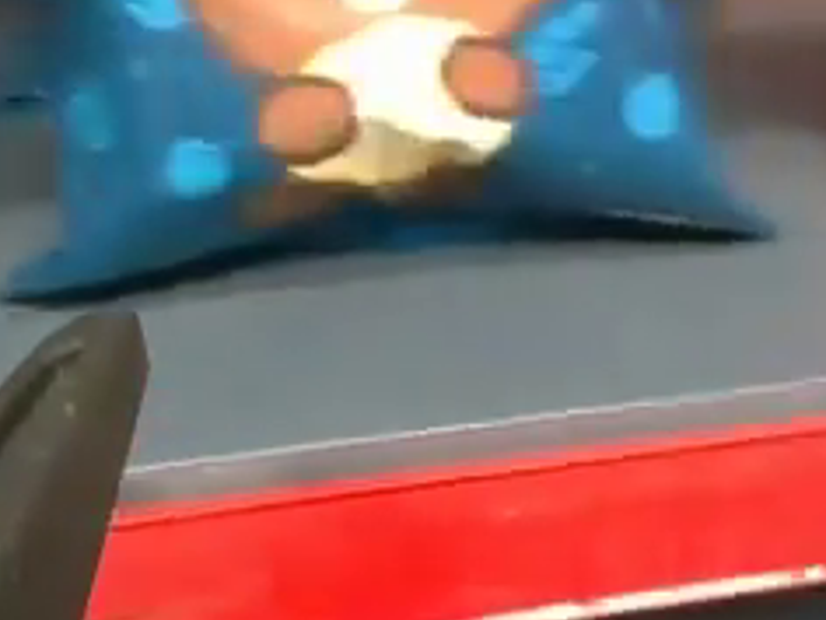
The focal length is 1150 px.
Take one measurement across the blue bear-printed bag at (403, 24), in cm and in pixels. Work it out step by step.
Physical size ≈ 15.4 cm
Edge pixels: (43, 24), (677, 24)
Size in pixels = 677 - 43 = 634 px
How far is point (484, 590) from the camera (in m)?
0.26
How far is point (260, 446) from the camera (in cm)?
25.8
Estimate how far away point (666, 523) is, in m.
0.27
